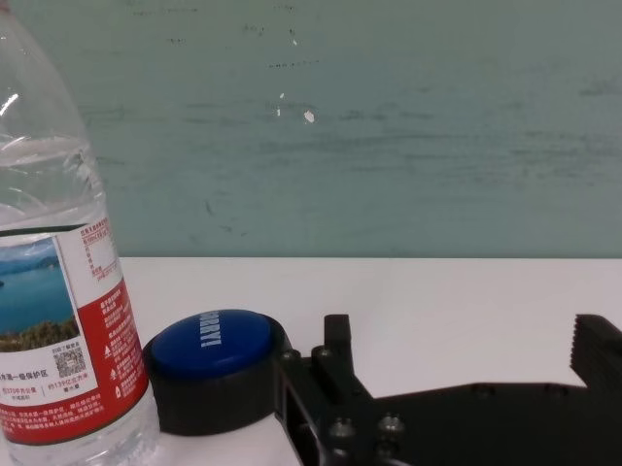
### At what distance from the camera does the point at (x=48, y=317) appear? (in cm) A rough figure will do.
22 cm.

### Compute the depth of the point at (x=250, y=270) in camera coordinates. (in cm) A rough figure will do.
51 cm.

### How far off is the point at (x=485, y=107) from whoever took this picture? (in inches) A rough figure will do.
17 in.

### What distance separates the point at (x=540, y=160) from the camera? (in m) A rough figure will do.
0.45 m.

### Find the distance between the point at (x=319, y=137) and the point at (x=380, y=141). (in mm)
51 mm.

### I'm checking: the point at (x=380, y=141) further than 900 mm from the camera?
No.

